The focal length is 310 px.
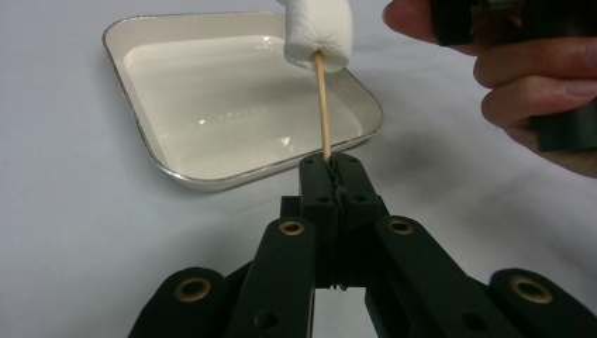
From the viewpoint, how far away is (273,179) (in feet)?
0.58

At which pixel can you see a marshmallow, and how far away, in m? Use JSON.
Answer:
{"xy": [317, 31], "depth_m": 0.121}

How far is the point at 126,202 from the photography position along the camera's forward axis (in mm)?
147

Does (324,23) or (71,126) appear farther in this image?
(71,126)

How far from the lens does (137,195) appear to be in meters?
0.15

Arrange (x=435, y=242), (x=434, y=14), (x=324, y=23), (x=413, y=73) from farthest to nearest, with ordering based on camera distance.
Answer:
(x=413, y=73), (x=434, y=14), (x=324, y=23), (x=435, y=242)

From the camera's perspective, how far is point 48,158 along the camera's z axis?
15.1cm

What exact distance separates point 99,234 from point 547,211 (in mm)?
279

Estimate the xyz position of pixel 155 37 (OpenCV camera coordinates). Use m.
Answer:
(-0.104, -0.096, 0.220)

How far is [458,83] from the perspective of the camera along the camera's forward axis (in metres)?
0.30

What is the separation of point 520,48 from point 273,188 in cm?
13.5

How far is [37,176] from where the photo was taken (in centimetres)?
14.4

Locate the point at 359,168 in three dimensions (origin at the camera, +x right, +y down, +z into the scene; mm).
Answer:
(19, 0, 96)

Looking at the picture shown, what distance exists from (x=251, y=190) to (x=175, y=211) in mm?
40

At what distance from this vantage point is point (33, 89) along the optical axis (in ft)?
0.57

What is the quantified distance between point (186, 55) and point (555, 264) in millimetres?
283

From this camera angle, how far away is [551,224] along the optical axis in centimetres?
21.0

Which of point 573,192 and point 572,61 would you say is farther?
point 573,192
